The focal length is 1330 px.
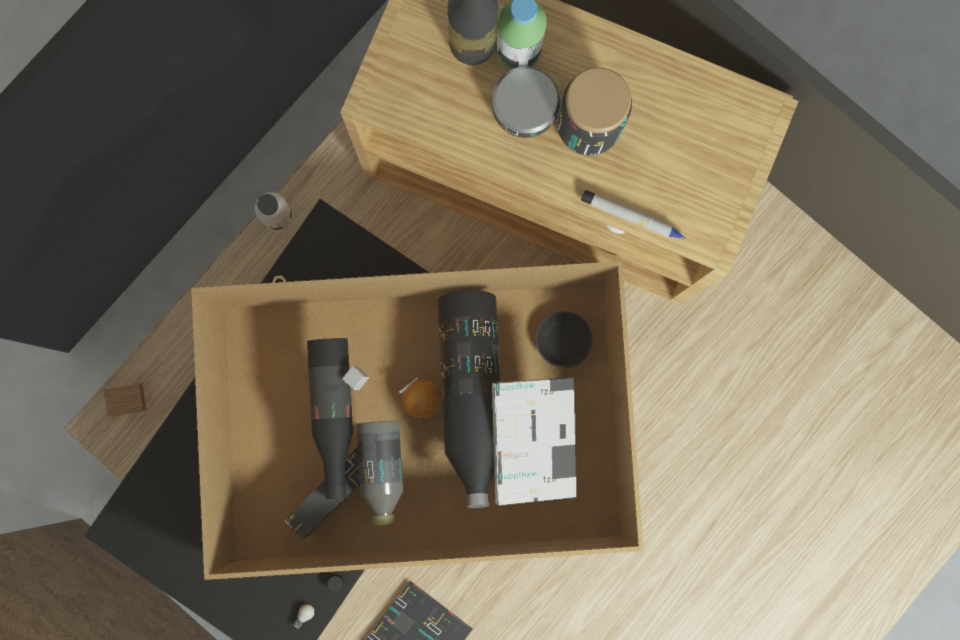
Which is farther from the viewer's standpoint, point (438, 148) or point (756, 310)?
point (756, 310)

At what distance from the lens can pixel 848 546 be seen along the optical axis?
6.702ft

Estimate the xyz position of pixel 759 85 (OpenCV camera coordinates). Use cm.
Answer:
(35.6, -29.9, 169.9)

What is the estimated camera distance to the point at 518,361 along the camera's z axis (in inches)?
81.13

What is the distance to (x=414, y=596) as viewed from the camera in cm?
201.8

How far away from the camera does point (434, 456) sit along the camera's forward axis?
204.6cm

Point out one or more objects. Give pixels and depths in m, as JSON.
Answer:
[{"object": "bowl", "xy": [564, 339], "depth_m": 2.060}, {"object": "bottle", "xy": [330, 409], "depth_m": 1.918}]

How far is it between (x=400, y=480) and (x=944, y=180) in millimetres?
843

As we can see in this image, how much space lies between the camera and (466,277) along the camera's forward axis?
1.877m

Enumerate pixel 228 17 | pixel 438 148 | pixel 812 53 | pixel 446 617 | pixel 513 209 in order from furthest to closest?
pixel 812 53 > pixel 228 17 > pixel 446 617 > pixel 513 209 > pixel 438 148

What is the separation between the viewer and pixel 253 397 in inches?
80.79

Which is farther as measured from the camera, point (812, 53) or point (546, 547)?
point (812, 53)

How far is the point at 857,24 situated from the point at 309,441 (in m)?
1.546

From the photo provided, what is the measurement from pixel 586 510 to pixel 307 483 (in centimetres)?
42.9

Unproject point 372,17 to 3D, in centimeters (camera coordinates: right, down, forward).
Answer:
(-22.7, -63.9, 281.5)

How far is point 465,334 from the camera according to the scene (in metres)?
1.934

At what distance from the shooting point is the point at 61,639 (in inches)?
80.11

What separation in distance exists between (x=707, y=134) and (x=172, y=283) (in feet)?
4.666
